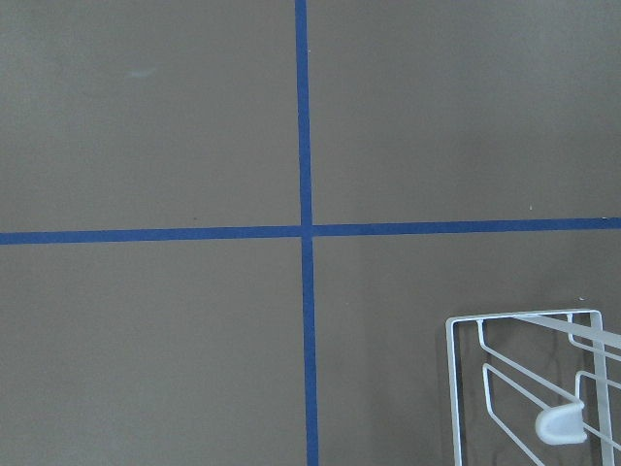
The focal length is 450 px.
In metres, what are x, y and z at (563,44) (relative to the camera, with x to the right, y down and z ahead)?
(0.231, -0.174, 0.410)

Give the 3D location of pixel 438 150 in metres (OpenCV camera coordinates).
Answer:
(0.114, -0.075, 0.404)

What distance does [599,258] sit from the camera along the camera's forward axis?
40.3cm

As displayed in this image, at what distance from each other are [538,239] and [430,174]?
11.2 centimetres

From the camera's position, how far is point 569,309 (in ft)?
1.293

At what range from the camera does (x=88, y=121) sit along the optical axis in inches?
15.71

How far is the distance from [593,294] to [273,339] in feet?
0.944

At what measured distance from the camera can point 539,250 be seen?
15.82 inches

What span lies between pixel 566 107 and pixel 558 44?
5.9cm

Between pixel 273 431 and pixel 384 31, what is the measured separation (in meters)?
0.368

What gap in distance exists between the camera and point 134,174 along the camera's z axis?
1.305ft

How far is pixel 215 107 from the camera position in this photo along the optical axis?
402 millimetres

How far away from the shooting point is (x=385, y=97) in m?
0.405

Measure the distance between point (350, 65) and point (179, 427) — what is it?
1.154ft

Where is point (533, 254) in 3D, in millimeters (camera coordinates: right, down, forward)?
(198, 18, 401)

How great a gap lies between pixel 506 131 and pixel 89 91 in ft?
1.231

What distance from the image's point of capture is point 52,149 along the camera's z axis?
0.397 metres

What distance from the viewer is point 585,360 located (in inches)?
15.61
